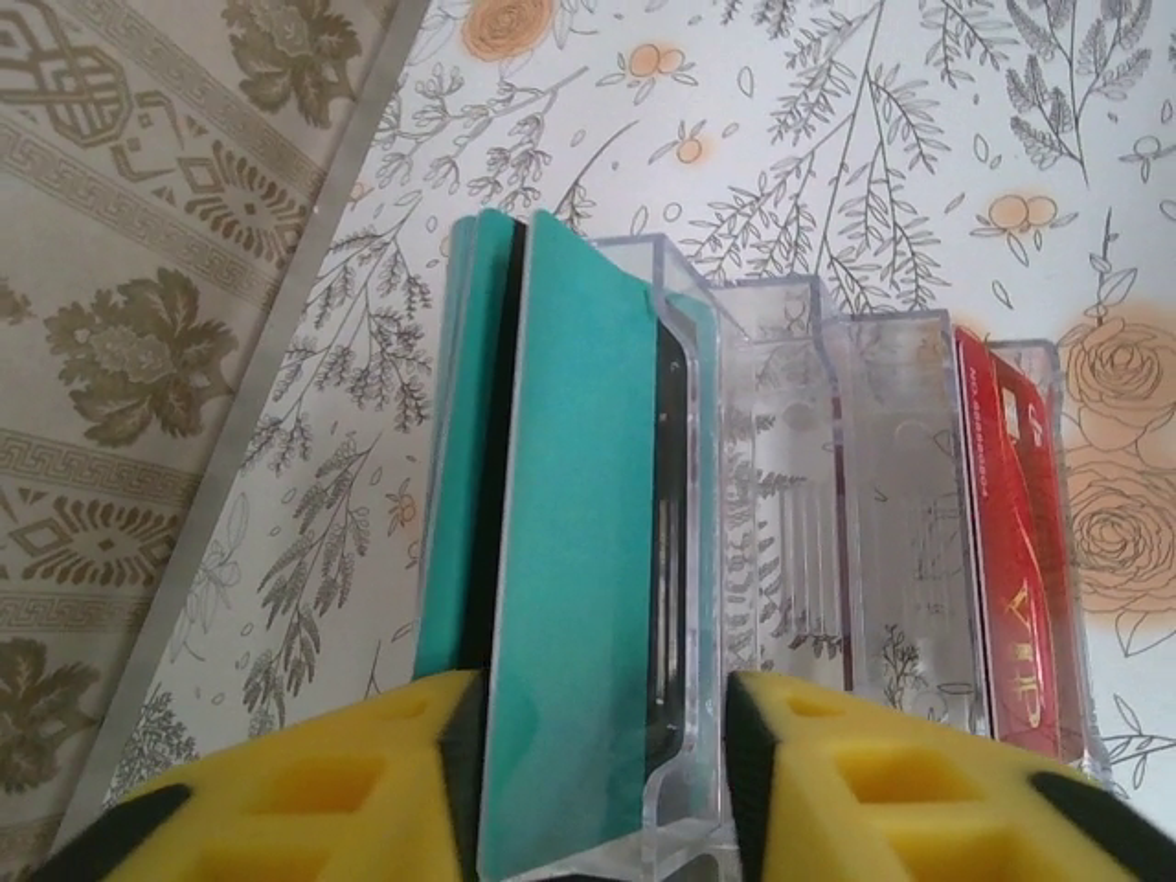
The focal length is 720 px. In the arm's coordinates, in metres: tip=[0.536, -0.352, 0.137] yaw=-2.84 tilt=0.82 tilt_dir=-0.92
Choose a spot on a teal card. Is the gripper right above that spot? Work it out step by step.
Teal card: at (570, 552)
Spot straight below the gripper: (646, 699)
Offset right in the picture ≈ -0.006 m
Offset up in the picture ≈ 0.021 m
Picture right, in the arm's axes = (cos(yaw), sin(yaw)) = (cos(-2.84), sin(-2.84)) = (-0.955, -0.297)
Picture up, in the arm's axes = (-sin(yaw), cos(yaw)) = (0.297, -0.955)
Move = offset right × picture right + offset up × picture up = -0.006 × (-0.955, -0.297) + 0.021 × (0.297, -0.955) = (0.012, -0.018) m
New position = tip + move = (0.536, -0.352) + (0.012, -0.018) = (0.548, -0.370) m
Distance to move = √(0.012² + (-0.018)²) = 0.022 m
Lined up (within 0.02 m)? 0.022 ≥ 0.02, so no
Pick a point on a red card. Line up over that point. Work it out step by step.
Red card: at (1011, 533)
Spot straight below the gripper: (646, 699)
Offset right in the picture ≈ 0.063 m
Offset up in the picture ≈ 0.030 m
Picture right, in the arm's axes = (cos(yaw), sin(yaw)) = (cos(-2.84), sin(-2.84)) = (-0.955, -0.297)
Picture up, in the arm's axes = (-sin(yaw), cos(yaw)) = (0.297, -0.955)
Move = offset right × picture right + offset up × picture up = 0.063 × (-0.955, -0.297) + 0.030 × (0.297, -0.955) = (-0.051, -0.047) m
New position = tip + move = (0.536, -0.352) + (-0.051, -0.047) = (0.485, -0.399) m
Distance to move = √((-0.051)² + (-0.047)²) = 0.069 m
Already lined up (within 0.02 m)? 0.069 ≥ 0.02, so no
